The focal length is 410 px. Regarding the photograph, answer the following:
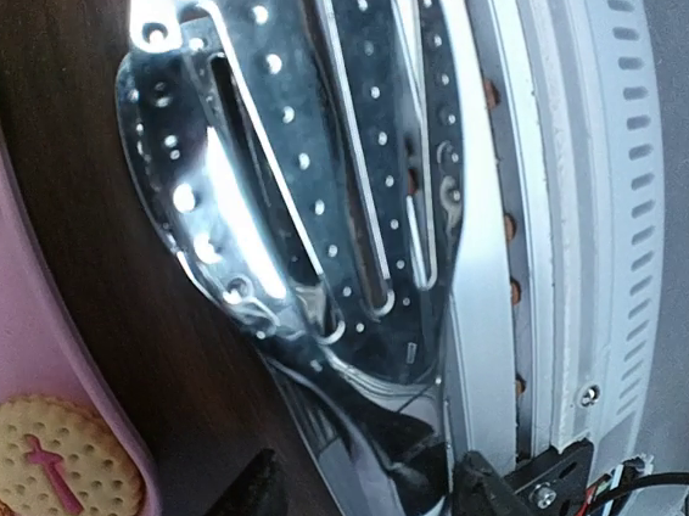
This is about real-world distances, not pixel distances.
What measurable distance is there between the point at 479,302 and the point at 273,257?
6.6 cm

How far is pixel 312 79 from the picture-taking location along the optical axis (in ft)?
0.226

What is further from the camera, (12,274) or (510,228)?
(510,228)

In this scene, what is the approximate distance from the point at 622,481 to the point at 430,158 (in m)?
0.255

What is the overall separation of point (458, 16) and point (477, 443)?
0.136m

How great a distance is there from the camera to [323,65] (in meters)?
0.069

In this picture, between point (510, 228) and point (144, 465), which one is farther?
point (510, 228)

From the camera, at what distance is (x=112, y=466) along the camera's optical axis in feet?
0.265

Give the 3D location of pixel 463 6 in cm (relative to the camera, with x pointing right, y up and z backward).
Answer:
(3.0, 6.6, -9.0)

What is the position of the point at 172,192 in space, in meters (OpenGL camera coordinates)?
(-0.031, 0.012, -0.069)

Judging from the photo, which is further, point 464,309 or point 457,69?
point 464,309

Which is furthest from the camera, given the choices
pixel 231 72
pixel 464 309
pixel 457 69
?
pixel 464 309

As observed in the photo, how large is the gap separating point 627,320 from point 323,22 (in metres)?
0.157

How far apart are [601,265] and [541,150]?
0.170 ft

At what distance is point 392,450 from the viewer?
90mm

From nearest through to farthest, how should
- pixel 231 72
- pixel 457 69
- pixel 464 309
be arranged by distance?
pixel 231 72
pixel 457 69
pixel 464 309

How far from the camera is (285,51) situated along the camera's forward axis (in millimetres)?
66

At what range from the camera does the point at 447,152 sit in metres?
0.092

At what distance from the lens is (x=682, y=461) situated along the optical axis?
22.6 cm

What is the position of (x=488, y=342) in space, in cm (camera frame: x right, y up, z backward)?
(4.4, -2.6, -11.9)

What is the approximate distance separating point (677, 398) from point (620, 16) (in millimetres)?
218

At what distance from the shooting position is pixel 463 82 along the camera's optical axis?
0.311 ft

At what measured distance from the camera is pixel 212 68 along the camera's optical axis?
0.063 metres
